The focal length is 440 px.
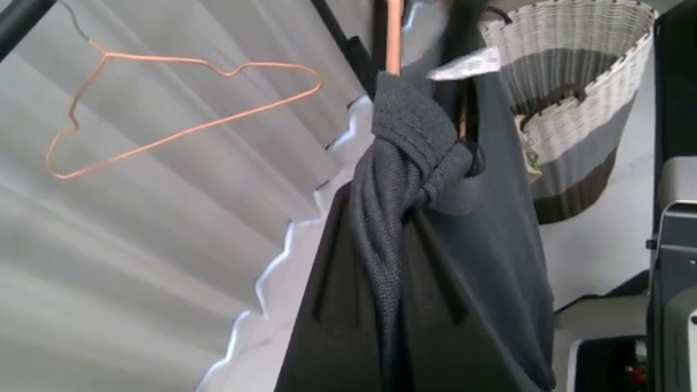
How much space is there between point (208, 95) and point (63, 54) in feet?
1.221

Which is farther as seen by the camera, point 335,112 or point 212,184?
point 335,112

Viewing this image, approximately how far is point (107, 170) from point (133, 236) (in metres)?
0.192

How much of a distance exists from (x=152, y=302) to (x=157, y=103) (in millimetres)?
576

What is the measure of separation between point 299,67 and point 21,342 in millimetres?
1103

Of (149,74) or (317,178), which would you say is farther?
(317,178)

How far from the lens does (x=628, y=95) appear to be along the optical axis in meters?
0.959

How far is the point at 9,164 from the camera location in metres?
0.913

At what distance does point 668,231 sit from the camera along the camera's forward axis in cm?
40.1

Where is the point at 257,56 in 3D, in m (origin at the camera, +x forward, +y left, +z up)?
(1.363, 0.286, 0.437)

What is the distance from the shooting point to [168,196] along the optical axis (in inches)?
48.24

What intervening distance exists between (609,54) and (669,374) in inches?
36.52

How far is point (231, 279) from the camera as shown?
144.8 centimetres

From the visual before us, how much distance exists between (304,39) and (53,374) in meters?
1.267

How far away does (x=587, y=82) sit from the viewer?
3.765ft

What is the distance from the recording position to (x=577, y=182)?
1.074m

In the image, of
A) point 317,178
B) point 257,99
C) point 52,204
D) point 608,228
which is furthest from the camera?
point 317,178

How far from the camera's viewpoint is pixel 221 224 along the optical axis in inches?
54.43

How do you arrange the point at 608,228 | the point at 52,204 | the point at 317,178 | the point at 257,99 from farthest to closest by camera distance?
the point at 317,178
the point at 257,99
the point at 608,228
the point at 52,204

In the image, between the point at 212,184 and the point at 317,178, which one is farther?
the point at 317,178

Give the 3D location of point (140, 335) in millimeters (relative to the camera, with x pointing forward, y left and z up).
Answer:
(1239, 609, -409)

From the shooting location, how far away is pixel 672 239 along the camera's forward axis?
1.314 ft

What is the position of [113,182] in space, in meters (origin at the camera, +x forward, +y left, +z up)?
(1.106, 0.610, 0.036)
